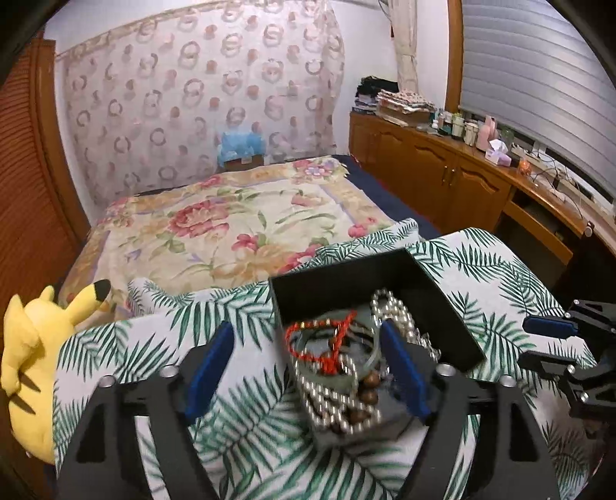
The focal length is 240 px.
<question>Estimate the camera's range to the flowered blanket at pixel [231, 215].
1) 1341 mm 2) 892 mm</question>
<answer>2</answer>
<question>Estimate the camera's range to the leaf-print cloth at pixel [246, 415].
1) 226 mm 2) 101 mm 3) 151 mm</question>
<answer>3</answer>
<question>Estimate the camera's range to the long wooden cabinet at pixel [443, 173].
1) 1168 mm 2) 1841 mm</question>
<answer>1</answer>
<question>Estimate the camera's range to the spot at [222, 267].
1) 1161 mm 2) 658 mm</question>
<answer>2</answer>
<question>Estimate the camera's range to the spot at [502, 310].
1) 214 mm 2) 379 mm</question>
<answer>1</answer>
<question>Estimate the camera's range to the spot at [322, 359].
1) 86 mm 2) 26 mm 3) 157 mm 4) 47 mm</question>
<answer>3</answer>
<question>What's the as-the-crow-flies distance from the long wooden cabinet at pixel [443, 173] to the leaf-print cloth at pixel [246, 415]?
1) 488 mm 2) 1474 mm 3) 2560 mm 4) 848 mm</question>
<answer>2</answer>
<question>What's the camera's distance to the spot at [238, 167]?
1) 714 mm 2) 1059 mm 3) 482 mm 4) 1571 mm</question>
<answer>4</answer>
